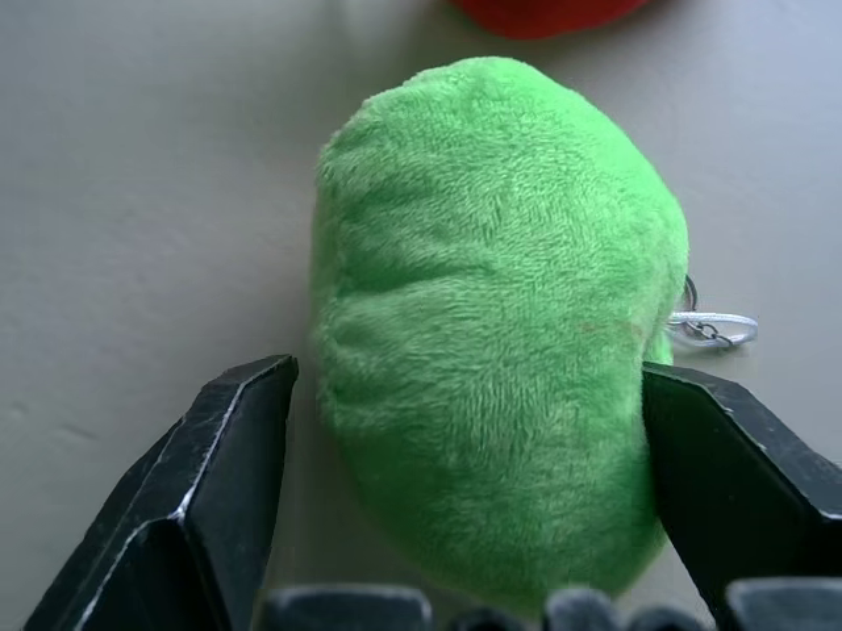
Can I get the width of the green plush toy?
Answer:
Approximately 7cm.
